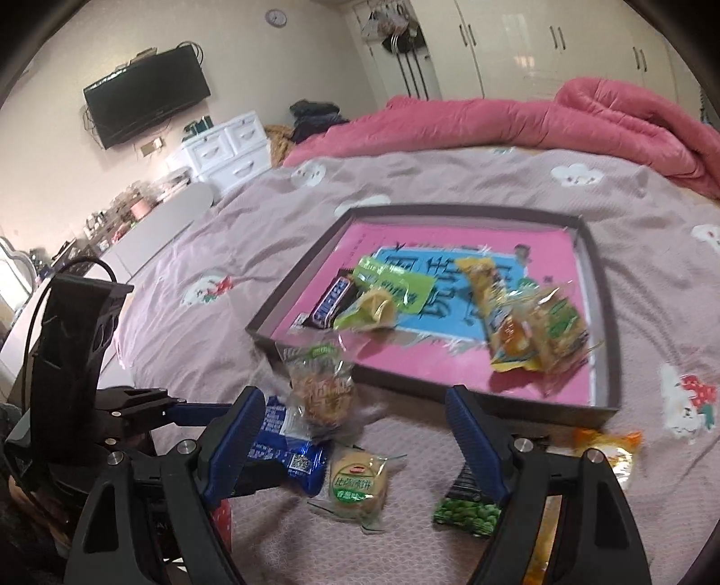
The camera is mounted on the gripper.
> Depth order question: does the green pea packet at (468, 511) come after the point at (234, 120) going away from the camera? (Use 'None' if it's out of view.)
No.
> the point at (453, 445) further from lens than the point at (525, 254)
No.
